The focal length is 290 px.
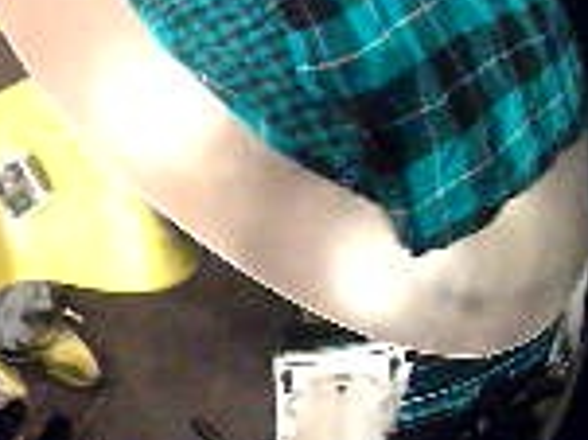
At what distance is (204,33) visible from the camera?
0.15 m

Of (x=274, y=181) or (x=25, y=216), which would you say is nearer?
(x=274, y=181)

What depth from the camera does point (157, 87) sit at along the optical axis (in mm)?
161

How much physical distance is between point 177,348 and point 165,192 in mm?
1177

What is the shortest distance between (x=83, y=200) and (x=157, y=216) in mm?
160

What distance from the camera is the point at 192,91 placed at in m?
0.17

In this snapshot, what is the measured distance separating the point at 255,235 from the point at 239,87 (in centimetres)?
8.9

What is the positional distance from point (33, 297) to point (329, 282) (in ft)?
3.65

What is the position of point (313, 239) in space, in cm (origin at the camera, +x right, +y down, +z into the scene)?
(1.2, 1.2, 19.8)

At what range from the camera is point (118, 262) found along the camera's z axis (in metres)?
0.51

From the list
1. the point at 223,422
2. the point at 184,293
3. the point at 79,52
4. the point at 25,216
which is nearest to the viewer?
the point at 79,52

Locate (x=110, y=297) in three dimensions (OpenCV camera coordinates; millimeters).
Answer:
(-720, 354, 1060)

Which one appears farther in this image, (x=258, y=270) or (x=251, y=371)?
(x=251, y=371)

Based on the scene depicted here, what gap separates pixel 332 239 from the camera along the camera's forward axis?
200mm

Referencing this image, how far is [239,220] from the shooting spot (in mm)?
191

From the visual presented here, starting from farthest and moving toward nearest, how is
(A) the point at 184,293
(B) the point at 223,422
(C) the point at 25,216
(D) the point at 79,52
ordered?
1. (B) the point at 223,422
2. (A) the point at 184,293
3. (C) the point at 25,216
4. (D) the point at 79,52

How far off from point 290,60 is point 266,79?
1.7 cm

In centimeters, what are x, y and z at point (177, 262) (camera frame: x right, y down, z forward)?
(-22.5, 9.0, 57.3)

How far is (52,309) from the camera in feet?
2.89

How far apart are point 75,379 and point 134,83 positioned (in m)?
1.53

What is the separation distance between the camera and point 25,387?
2.245 ft

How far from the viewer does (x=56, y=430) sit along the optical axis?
0.84 meters

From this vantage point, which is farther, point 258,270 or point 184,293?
point 184,293
